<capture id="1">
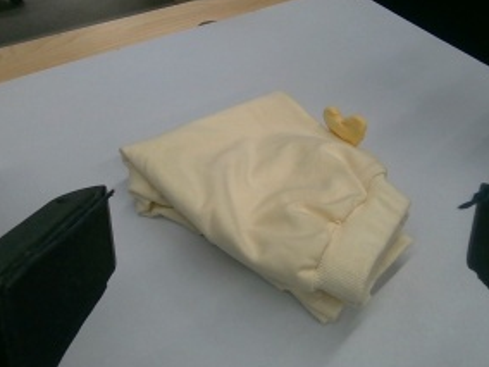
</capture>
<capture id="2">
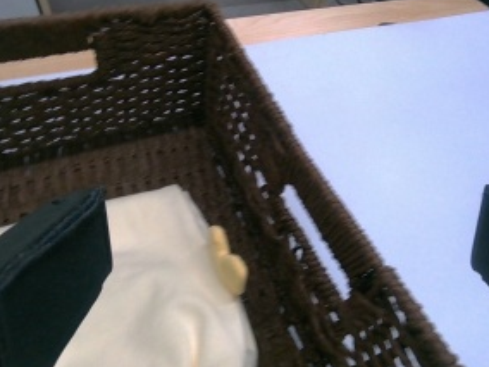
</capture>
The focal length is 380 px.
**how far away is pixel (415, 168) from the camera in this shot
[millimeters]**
Around 365 mm

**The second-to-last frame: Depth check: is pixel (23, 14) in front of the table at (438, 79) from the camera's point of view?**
No

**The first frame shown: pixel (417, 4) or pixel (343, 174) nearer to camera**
Pixel (343, 174)

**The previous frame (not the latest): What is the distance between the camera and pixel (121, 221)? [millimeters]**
Around 282 mm

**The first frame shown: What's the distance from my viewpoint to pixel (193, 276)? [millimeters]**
Around 260 mm

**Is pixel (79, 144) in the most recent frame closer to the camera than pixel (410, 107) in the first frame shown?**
Yes

